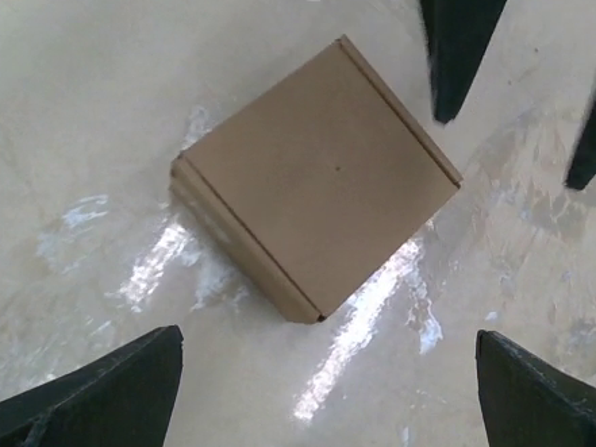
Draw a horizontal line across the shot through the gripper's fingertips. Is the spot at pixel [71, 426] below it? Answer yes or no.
yes

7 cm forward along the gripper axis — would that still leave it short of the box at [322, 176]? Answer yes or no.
yes

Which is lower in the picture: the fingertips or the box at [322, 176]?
the fingertips

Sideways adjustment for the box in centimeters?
left 0.7 cm

